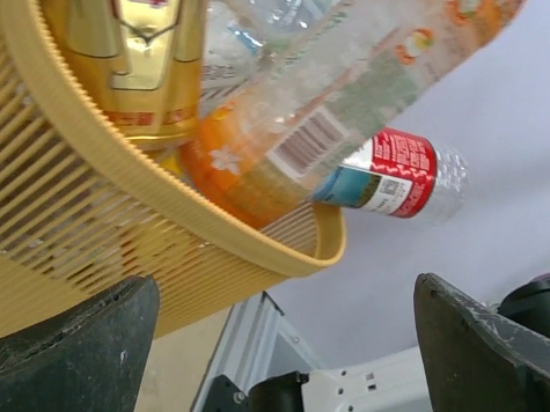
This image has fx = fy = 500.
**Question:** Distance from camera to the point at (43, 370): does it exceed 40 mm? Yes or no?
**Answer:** Yes

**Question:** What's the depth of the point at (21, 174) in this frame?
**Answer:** 221 mm

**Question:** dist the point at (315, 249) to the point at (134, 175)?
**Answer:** 166 mm

